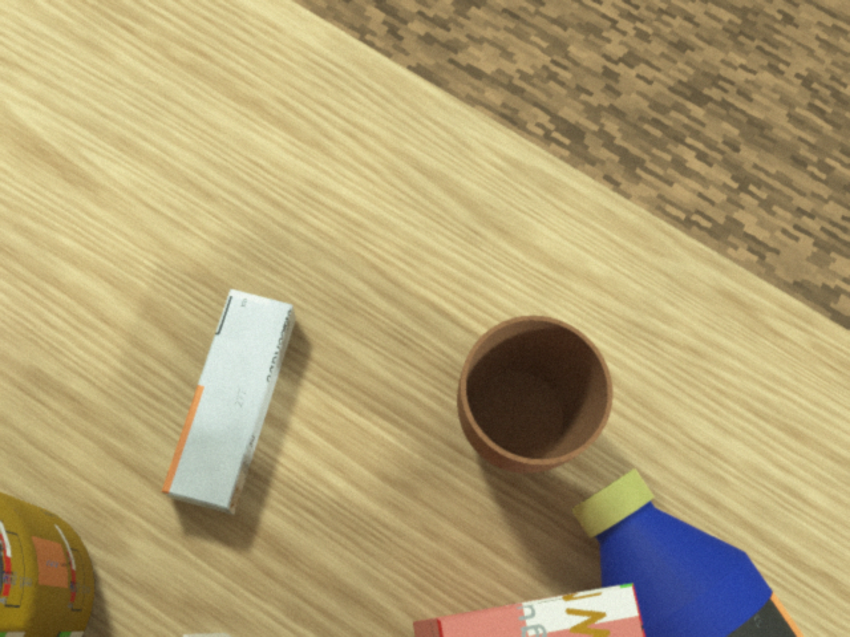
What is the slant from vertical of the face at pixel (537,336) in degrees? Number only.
3
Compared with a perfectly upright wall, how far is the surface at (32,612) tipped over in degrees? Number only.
0
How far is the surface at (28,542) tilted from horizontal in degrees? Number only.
90
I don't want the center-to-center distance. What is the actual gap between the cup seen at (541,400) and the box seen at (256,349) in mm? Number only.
77
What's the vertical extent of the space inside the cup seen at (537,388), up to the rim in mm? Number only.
51
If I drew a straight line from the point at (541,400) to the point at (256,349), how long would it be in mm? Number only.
123
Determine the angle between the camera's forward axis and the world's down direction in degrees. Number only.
18
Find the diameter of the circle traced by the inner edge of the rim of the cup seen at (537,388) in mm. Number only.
54
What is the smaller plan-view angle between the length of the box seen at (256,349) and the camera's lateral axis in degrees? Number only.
76
